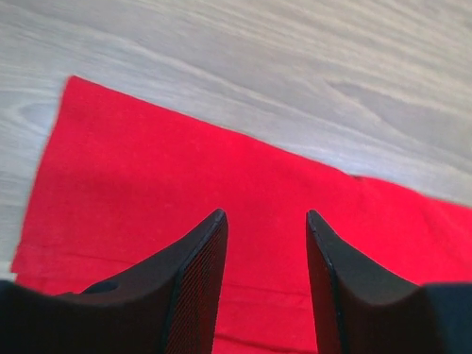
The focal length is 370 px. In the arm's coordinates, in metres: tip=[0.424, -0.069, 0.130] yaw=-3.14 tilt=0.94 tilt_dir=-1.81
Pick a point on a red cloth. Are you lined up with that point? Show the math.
Red cloth: at (133, 171)
Going straight down, the gripper lands at: (221, 203)
Error right in the image ≈ -0.056 m
Error up in the image ≈ 0.021 m
Image right, in the arm's axes = (cos(yaw), sin(yaw)) = (cos(-3.14), sin(-3.14)) = (-1.000, -0.002)
Image up, in the arm's axes = (-sin(yaw), cos(yaw)) = (0.002, -1.000)
Move = error right × image right + error up × image up = -0.056 × (-1.000, -0.002) + 0.021 × (0.002, -1.000) = (0.056, -0.021) m
Target = tip + move = (0.424, -0.069) + (0.056, -0.021) = (0.480, -0.090) m
Distance to move = √(0.056² + (-0.021)²) = 0.060 m
Lined up (within 0.02 m)? 0.060 ≥ 0.02, so no
